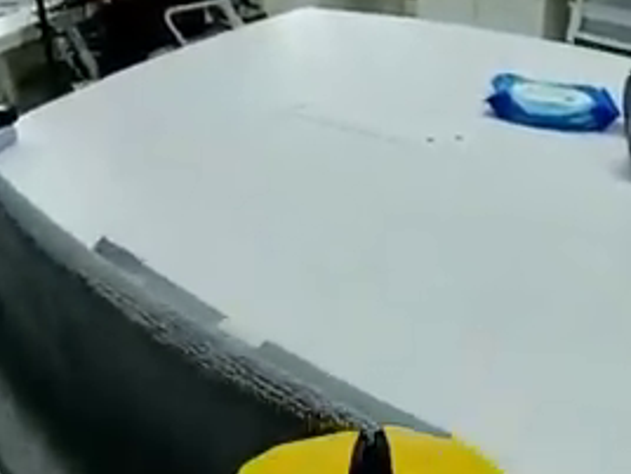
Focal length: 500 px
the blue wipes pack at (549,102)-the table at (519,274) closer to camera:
the table
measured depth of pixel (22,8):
2466 millimetres
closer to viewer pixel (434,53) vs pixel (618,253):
pixel (618,253)
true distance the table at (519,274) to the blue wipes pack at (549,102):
328 millimetres
